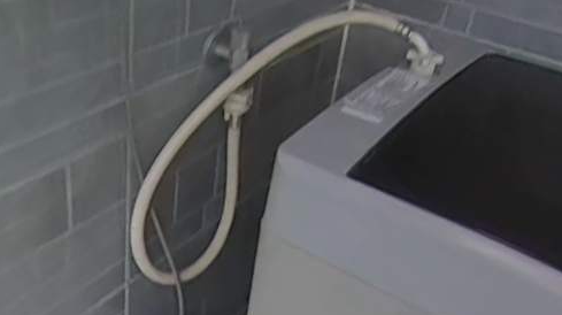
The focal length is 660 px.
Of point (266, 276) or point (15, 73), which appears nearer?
point (15, 73)

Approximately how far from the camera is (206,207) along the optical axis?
3.417ft

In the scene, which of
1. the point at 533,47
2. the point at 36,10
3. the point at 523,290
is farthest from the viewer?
the point at 533,47

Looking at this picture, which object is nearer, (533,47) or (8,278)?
(8,278)

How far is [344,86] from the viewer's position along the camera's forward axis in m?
1.295

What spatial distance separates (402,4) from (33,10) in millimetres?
743

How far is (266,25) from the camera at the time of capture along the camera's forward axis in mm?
1101

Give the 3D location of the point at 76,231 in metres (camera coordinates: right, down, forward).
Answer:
(-0.248, 0.090, 0.789)

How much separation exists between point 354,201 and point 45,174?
336 mm

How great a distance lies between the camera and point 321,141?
753 millimetres

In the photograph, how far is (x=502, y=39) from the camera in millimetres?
1076

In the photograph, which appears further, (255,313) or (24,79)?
(255,313)

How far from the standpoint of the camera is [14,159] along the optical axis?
657mm

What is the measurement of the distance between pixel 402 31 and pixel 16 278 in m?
0.556

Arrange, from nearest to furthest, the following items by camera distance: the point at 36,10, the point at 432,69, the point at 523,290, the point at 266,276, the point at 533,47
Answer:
the point at 523,290
the point at 36,10
the point at 266,276
the point at 432,69
the point at 533,47

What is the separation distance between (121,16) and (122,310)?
46.2 centimetres

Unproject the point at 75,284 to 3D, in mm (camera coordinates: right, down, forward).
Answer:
(-261, 161, 825)

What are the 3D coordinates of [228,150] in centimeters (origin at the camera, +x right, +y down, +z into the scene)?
(-7.6, -1.1, 94.6)

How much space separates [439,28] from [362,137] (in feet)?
1.643

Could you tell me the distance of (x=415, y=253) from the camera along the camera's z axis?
59.3 centimetres

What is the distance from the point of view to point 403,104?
0.760 m

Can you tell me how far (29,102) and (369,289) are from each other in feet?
1.248

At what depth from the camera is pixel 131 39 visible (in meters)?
0.750
